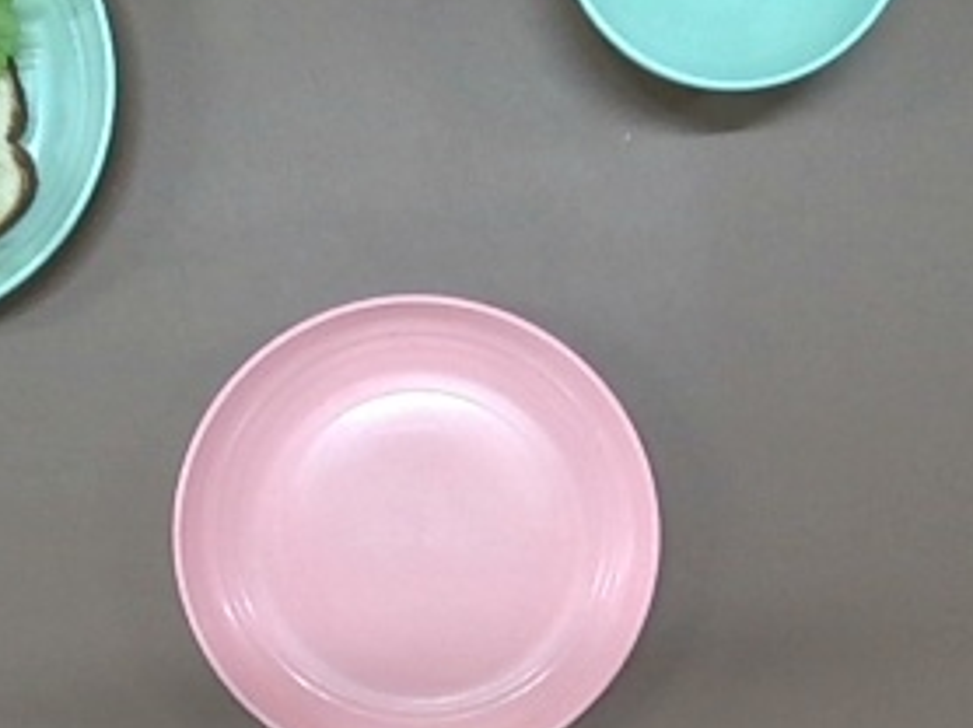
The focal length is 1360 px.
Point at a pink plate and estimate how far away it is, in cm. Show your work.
Pixel: (418, 537)
Edges: (173, 537), (659, 537)
Size in pixels = 659 − 173 = 486 px
Actual size ≈ 19.9 cm
Distance = focal length × actual size / size in pixels = 1360 × 19.9 / 486 = 55.7 cm
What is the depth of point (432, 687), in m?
0.58
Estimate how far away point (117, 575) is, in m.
0.58
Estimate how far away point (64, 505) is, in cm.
57.4
